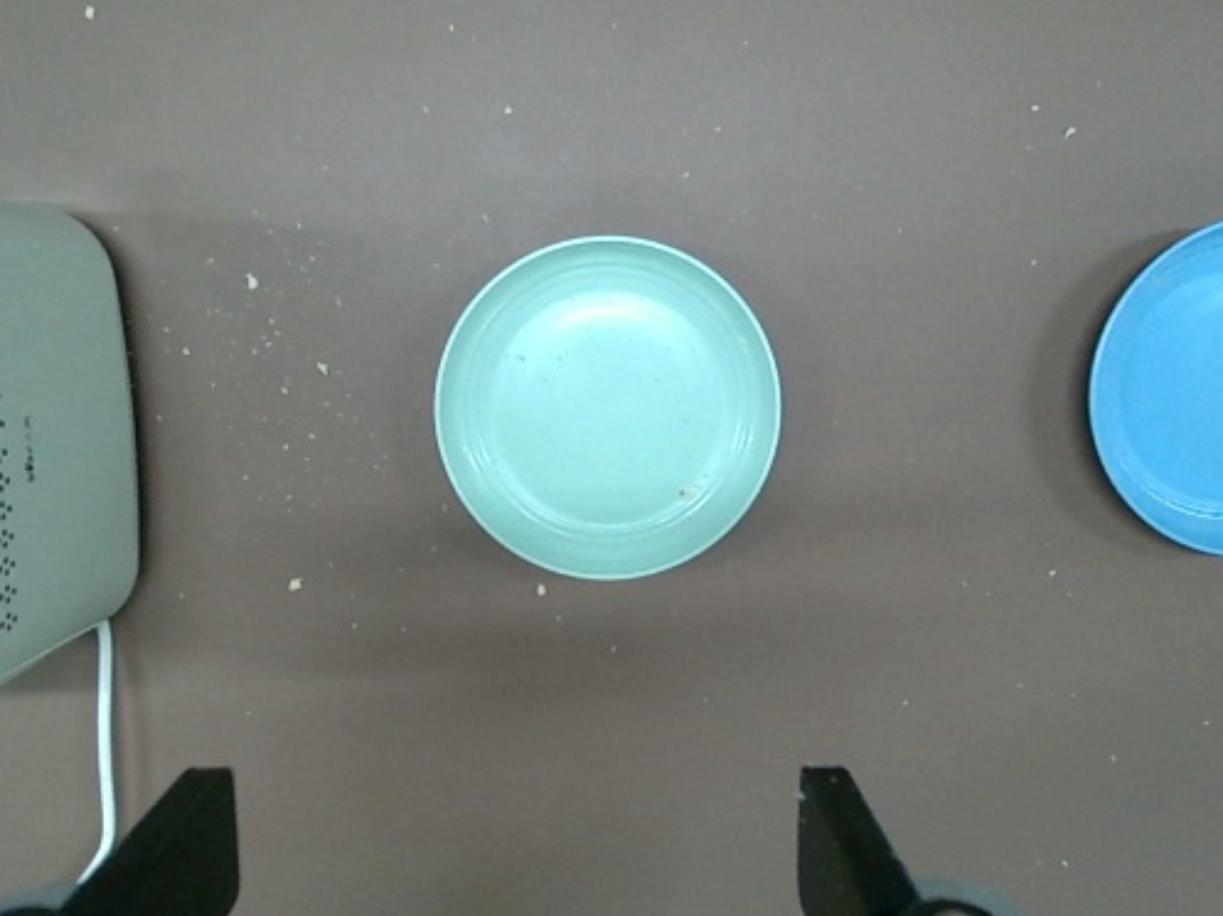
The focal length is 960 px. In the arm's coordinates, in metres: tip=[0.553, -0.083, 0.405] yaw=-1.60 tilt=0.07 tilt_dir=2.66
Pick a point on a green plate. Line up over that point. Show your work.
Green plate: pixel (609, 407)
Spot straight below the gripper: (585, 428)
Offset right in the picture ≈ 0.015 m
Offset up in the picture ≈ 0.012 m
Picture right, in the arm's axes = (cos(yaw), sin(yaw)) = (cos(-1.60), sin(-1.60)) = (-0.029, -1.000)
Picture up, in the arm's axes = (-sin(yaw), cos(yaw)) = (1.000, -0.029)
Move = offset right × picture right + offset up × picture up = 0.015 × (-0.029, -1.000) + 0.012 × (1.000, -0.029) = (0.012, -0.015) m
New position = tip + move = (0.553, -0.083) + (0.012, -0.015) = (0.565, -0.098) m
Distance to move = √(0.012² + (-0.015)²) = 0.019 m
Lined up already (within 0.02 m)? 0.019 < 0.02, so yes
